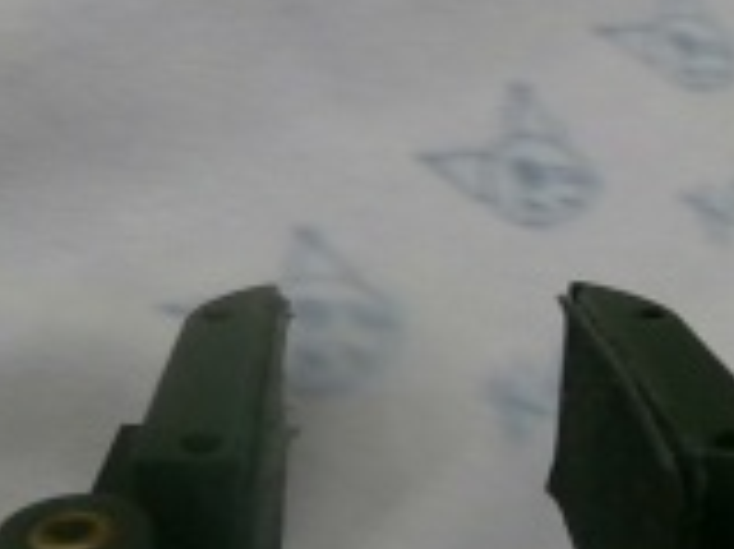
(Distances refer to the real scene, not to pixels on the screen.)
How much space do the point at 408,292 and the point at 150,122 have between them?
49 millimetres

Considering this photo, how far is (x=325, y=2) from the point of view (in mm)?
184

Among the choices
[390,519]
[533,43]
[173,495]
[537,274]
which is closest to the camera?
[173,495]

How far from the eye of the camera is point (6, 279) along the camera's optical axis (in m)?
0.138

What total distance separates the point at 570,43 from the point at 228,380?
13.7 centimetres

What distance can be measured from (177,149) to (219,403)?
8.5 cm

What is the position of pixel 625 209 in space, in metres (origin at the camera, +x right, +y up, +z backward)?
(0.046, 0.011, -0.180)

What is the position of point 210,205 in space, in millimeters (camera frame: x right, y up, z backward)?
(-24, 11, -154)

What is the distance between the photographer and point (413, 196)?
0.167 metres

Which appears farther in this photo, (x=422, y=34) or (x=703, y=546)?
(x=422, y=34)

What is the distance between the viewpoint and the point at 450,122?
0.179 m

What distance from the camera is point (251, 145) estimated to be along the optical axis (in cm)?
16.3

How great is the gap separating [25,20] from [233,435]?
0.365ft

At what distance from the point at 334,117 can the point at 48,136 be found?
0.047m

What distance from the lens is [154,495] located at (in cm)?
7.3

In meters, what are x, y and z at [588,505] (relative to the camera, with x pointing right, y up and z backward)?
(0.020, -0.021, -0.093)

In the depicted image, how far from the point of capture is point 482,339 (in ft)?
0.512

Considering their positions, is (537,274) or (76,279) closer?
(76,279)

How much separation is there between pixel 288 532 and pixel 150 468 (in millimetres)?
63

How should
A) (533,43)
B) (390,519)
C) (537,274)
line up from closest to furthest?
(390,519) → (537,274) → (533,43)

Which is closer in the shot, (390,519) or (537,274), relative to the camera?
(390,519)

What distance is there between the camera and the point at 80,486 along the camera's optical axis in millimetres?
126

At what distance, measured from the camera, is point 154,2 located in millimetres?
172
